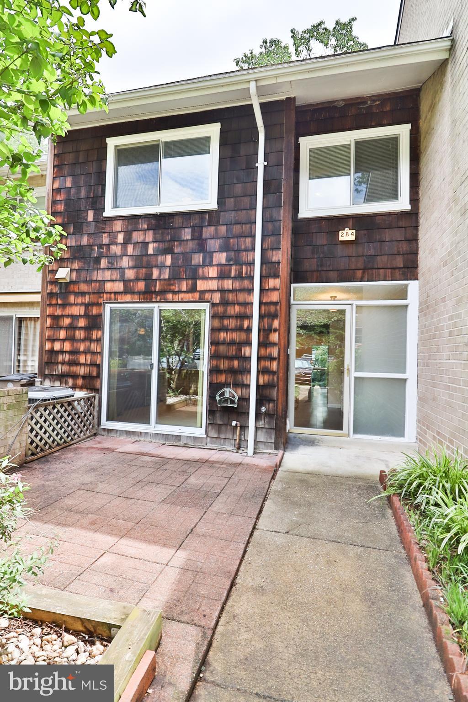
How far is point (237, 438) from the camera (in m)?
4.50
